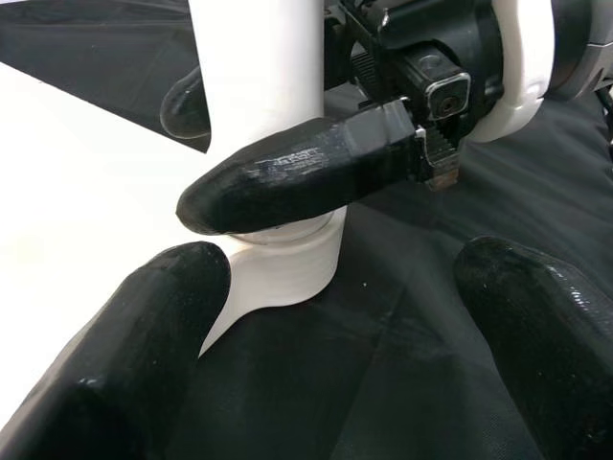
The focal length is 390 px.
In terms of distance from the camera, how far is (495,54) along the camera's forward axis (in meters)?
0.102

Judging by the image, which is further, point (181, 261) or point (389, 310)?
point (389, 310)

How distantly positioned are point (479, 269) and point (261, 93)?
0.070 m

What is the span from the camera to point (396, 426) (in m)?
0.151

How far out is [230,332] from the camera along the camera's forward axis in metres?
0.170

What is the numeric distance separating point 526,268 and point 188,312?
0.216 ft

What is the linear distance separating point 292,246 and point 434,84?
77 millimetres

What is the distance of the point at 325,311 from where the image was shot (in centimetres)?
18.1

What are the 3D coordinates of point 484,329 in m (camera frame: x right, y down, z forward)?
(0.039, 0.023, 0.087)

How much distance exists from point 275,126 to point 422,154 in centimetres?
3.9

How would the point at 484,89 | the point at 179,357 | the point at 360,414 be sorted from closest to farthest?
the point at 179,357
the point at 484,89
the point at 360,414

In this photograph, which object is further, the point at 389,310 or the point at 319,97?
the point at 389,310

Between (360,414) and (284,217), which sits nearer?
(284,217)

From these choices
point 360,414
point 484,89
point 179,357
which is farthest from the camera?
point 360,414

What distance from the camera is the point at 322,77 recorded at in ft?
0.362

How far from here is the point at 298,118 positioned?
107mm

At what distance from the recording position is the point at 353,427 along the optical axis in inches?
5.92

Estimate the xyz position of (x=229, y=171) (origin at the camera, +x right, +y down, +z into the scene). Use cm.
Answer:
(-1.9, -1.3, 9.0)

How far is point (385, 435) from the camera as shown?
0.489ft

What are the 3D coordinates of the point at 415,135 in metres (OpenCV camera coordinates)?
(0.024, -0.022, 0.091)

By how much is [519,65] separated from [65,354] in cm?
11.8

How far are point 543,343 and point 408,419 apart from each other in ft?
0.341

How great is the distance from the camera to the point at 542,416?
0.219 feet
